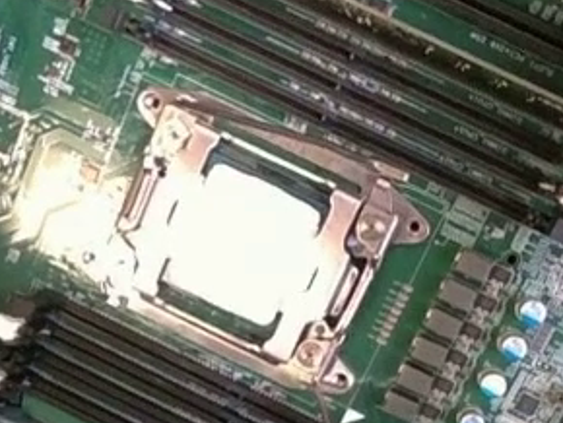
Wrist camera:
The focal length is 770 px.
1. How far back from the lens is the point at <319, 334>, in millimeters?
248
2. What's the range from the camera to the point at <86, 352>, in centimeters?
26.2
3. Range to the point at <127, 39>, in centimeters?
25.7
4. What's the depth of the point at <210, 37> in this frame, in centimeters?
25.0
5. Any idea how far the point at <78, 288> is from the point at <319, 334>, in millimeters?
84
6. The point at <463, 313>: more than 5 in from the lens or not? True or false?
true
